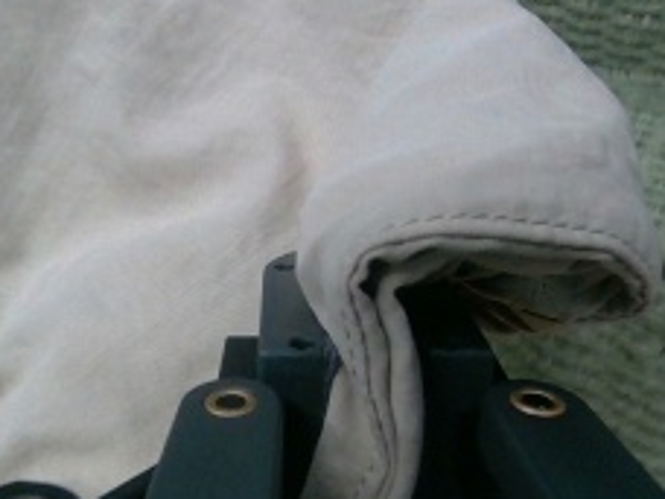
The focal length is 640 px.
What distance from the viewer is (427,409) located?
0.078m

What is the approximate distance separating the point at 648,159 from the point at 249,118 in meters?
0.289

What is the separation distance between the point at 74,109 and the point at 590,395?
17.0 centimetres

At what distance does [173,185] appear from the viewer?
121 mm

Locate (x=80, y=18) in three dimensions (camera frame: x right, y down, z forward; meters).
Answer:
(-0.054, -0.049, 0.132)

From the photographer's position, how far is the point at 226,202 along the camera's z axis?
114mm

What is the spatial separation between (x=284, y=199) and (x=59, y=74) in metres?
0.061

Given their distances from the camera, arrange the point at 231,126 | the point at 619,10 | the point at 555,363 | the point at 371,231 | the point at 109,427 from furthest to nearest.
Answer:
1. the point at 619,10
2. the point at 555,363
3. the point at 231,126
4. the point at 109,427
5. the point at 371,231

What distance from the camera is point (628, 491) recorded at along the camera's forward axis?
6.0 cm

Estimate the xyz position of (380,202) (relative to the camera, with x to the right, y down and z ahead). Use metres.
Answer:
(0.005, -0.005, 0.073)

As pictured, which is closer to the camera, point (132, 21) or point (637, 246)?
point (637, 246)

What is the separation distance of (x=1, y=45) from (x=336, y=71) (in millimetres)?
74

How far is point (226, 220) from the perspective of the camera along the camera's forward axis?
11.1 centimetres

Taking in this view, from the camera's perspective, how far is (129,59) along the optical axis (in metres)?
0.130

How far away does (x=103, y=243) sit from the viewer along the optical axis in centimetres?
11.8

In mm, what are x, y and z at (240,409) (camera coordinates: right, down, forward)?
(-10, 18, 69)

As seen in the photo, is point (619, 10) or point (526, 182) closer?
point (526, 182)

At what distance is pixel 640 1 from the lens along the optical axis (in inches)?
14.37

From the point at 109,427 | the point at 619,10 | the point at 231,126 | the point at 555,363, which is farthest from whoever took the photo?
the point at 619,10

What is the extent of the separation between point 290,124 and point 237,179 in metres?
0.014

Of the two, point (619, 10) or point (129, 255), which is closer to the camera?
point (129, 255)

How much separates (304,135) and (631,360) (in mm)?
123

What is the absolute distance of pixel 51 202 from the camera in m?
0.130
